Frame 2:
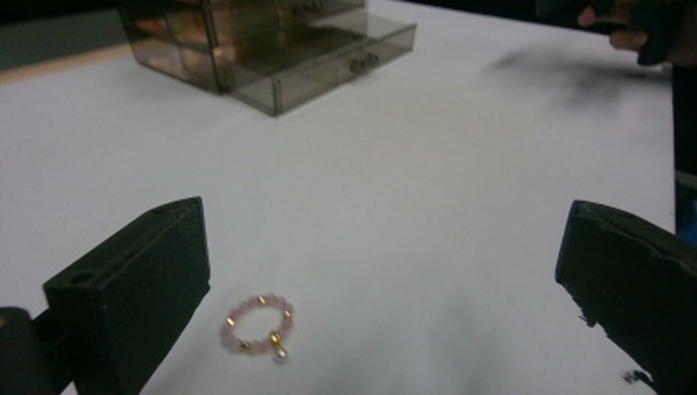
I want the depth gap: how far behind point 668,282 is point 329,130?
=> 210 mm, approximately.
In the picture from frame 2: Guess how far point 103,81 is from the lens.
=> The depth is 328 mm.
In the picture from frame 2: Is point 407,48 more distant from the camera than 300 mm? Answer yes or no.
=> yes
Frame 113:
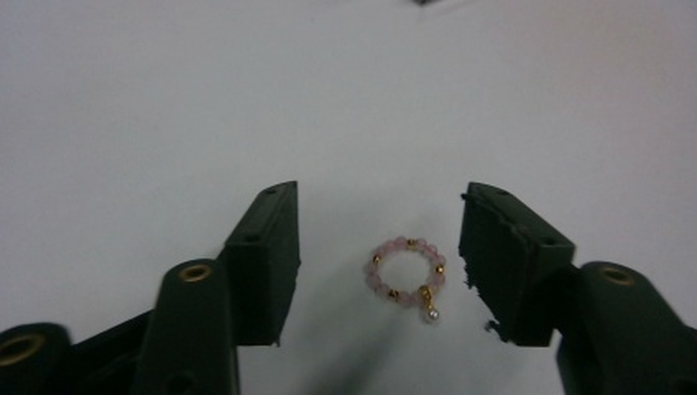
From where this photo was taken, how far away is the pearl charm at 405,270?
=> It's 127 mm away.
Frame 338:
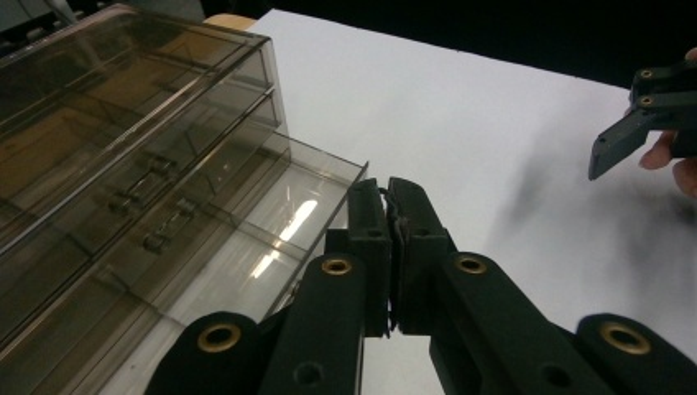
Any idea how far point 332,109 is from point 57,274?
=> They're about 250 mm apart.
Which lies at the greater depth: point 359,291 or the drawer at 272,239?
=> The drawer at 272,239, I'd say.
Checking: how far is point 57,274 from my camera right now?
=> Estimated at 147 mm.
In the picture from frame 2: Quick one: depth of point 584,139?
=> Depth: 278 mm.
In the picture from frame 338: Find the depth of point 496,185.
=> Around 280 mm.
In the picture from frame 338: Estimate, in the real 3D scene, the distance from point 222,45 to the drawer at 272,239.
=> Straight line: 130 mm.
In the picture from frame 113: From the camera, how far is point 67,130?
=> It's roughly 147 mm from the lens.
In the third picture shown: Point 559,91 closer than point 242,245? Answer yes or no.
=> no
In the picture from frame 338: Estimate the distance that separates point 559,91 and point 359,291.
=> About 380 mm apart.
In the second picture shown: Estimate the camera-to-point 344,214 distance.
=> Looks like 137 mm.
